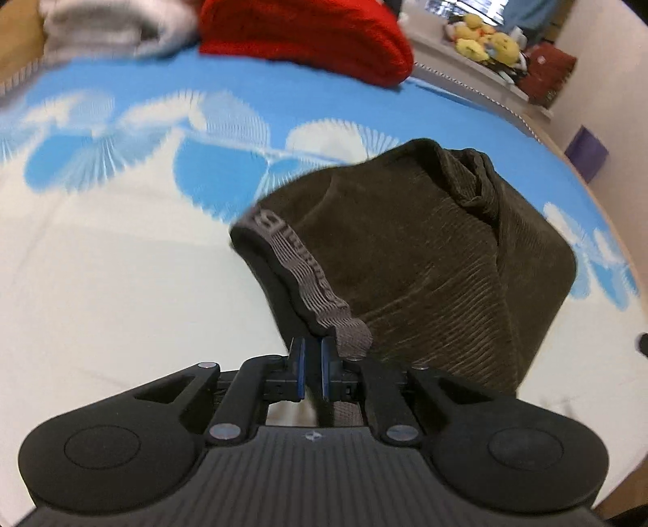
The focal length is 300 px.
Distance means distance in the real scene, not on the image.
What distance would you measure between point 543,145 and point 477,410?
1465mm

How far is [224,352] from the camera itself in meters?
0.248

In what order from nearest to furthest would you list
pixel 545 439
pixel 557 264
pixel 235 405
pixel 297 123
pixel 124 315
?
pixel 545 439 < pixel 235 405 < pixel 124 315 < pixel 557 264 < pixel 297 123

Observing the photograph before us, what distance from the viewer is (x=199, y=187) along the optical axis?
34.7cm

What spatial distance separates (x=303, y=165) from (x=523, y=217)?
0.344 metres

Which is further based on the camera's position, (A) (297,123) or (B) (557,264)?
(A) (297,123)

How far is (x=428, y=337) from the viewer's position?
266mm

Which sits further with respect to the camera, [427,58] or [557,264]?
[427,58]

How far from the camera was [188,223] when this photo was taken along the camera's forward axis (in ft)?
1.031

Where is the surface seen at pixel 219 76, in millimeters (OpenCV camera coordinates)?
(-211, -428, 541)

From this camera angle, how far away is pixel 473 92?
1.051m

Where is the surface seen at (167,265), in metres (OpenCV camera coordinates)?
(-0.150, -0.005, 0.280)

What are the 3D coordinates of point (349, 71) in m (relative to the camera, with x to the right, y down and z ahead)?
(0.091, -0.535, 0.681)

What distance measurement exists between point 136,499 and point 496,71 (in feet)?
5.570

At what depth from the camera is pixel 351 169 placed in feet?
1.408

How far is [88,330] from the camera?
0.714 feet

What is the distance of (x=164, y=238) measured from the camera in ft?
0.969

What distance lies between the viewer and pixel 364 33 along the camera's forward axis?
56.4 cm

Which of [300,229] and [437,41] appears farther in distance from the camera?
[437,41]

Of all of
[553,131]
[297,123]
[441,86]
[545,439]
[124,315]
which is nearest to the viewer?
[545,439]

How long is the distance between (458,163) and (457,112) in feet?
1.814

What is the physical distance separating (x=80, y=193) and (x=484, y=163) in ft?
2.047

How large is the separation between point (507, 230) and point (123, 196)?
1.644 ft
